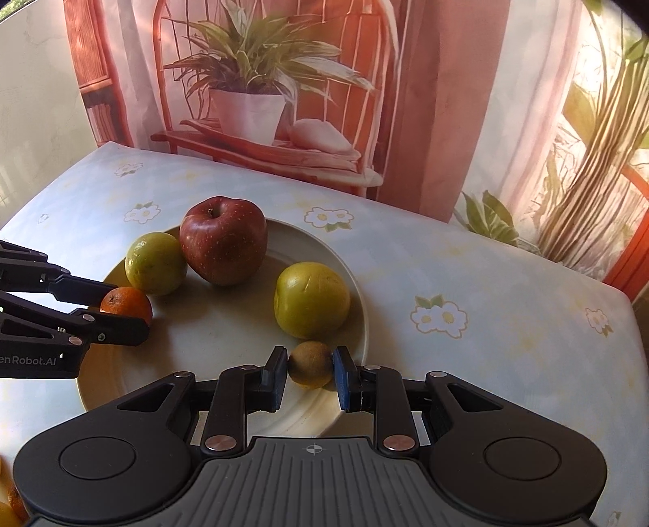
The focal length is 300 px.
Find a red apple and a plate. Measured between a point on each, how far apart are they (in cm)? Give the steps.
Red apple: pixel (224, 233), depth ≈ 18.1 cm
Plate: pixel (206, 328), depth ≈ 19.8 cm
Offset in the image plane ≈ 6.5 cm
Depth offset = 19.8 - 18.1 = 1.7 cm
Straight-line distance = √(offset in the image plane² + depth offset²) = √(6.5² + 1.7²) = 6.7 cm
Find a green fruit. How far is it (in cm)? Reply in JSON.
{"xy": [156, 266], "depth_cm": 18.9}
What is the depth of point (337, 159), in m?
0.401
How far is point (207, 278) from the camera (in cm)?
19.7
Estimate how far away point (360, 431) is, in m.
0.160
